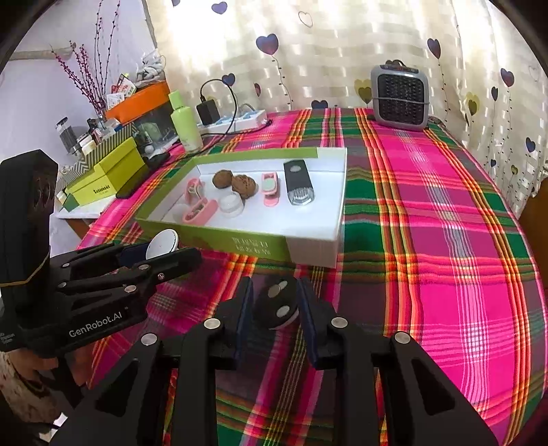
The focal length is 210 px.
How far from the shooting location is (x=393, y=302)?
0.430ft

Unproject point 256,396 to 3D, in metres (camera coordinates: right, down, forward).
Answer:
(-0.011, 0.111, 0.109)

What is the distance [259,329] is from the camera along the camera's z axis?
0.14 m

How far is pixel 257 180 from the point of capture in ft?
0.92

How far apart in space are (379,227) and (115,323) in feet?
0.71

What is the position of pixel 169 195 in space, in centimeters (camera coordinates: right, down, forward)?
(-15.2, -5.1, 28.2)

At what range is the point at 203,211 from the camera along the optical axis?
236mm

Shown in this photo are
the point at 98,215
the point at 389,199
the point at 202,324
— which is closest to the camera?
the point at 202,324

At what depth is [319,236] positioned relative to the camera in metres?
0.19

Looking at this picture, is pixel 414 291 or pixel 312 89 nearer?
pixel 414 291

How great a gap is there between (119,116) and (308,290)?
0.78 meters

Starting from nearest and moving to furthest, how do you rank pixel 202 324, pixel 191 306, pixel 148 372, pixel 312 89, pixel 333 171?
pixel 148 372
pixel 202 324
pixel 191 306
pixel 333 171
pixel 312 89

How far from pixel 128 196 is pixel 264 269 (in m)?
0.37

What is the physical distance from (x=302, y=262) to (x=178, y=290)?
12.2 cm

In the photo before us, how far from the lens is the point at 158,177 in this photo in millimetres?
395

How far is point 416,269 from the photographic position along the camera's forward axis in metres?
0.14

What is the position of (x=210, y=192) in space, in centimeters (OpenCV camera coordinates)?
(-8.9, -5.4, 28.9)

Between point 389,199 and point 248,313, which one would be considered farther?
point 389,199

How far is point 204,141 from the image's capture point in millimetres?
482

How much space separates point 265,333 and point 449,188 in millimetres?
269

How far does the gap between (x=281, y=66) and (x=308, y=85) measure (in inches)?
3.70

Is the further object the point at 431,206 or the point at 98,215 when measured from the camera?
the point at 98,215

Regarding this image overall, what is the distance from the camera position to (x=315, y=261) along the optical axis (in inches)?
6.56
